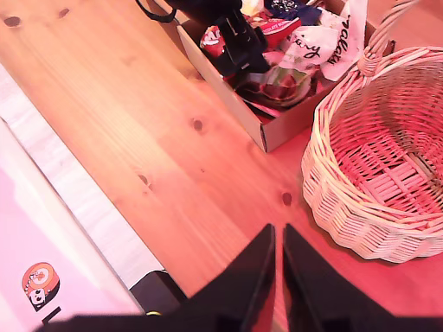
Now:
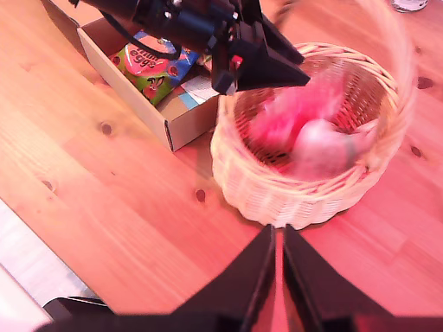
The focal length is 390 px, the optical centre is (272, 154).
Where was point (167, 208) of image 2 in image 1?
[253, 210]
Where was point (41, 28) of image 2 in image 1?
[140, 22]
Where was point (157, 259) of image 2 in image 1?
hidden
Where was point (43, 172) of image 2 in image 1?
[140, 166]
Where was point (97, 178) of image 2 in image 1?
[188, 175]
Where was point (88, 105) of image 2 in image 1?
[182, 100]
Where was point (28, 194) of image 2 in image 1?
[126, 187]
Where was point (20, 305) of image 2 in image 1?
[115, 297]
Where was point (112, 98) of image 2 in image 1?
[204, 93]
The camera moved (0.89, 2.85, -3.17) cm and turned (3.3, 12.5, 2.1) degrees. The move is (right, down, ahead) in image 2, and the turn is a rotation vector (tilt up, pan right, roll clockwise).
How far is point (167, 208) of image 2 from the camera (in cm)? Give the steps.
Match in image 1: (253, 210)
Lens distortion: small
Without the rotation = (253, 210) rotated by (-3.3, -12.5, -2.1) degrees = (167, 238)
Shift in y = 238 - 208 = 30 px
Pixels from centre = 238 - 154 = 84 px
Depth = (focal length * move down - pixels from centre * move ahead) / shift = (390 * 2.85 - 84 * (-3.17)) / 30 = (1111.5 - (-266.28)) / 30 = 1377.78 / 30 = 45.9 cm
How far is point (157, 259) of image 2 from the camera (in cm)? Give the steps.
Match in image 1: hidden, so can't triangulate
Depth by eye ≈ 42.9 cm
